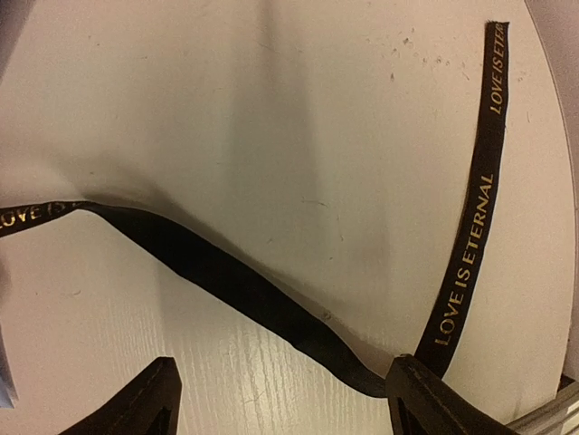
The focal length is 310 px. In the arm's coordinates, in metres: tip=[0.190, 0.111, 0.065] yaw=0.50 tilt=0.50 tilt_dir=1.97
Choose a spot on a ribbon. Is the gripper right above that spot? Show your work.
Ribbon: at (236, 285)
Spot straight below the gripper: (280, 315)
Error right in the picture ≈ -0.025 m
Error up in the picture ≈ 0.017 m
Picture right, in the arm's axes = (cos(yaw), sin(yaw)) = (cos(0.50), sin(0.50)) = (0.878, 0.479)
Picture up, in the arm's axes = (-sin(yaw), cos(yaw)) = (-0.479, 0.878)
Move = error right × picture right + error up × picture up = -0.025 × (0.878, 0.479) + 0.017 × (-0.479, 0.878) = (-0.030, 0.003) m
Goal = tip + move = (0.190, 0.111) + (-0.030, 0.003) = (0.160, 0.114) m
Length of the move = √((-0.030)² + 0.003²) = 0.030 m
Lined up (within 0.02 m)? 0.030 ≥ 0.02, so no
